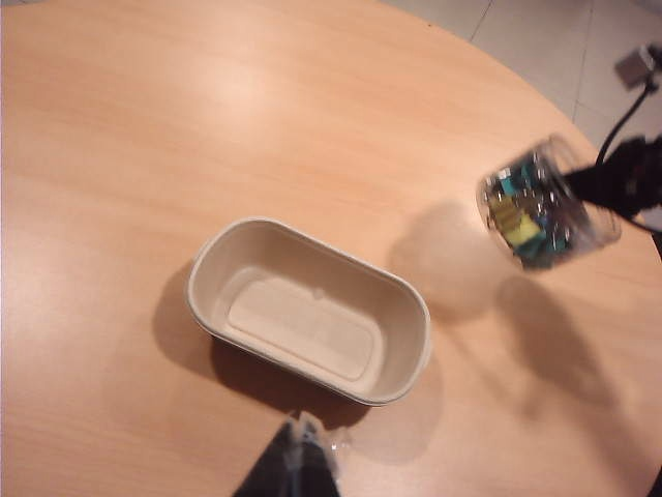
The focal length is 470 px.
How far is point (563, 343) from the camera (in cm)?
46.6
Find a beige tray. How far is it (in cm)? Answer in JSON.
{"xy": [270, 289], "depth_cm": 40.7}
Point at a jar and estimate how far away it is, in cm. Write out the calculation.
Location: (532, 212)
Endpoints: (515, 159), (572, 258)
Span in pixels = √((572 − 515)² + (258 − 159)²) = 114 px
True span ≈ 8.9 cm
Depth = focal length × true span ÷ span in pixels = 470 × 8.9 ÷ 114 = 36.7 cm
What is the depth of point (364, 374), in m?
0.38
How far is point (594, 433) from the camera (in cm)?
41.8
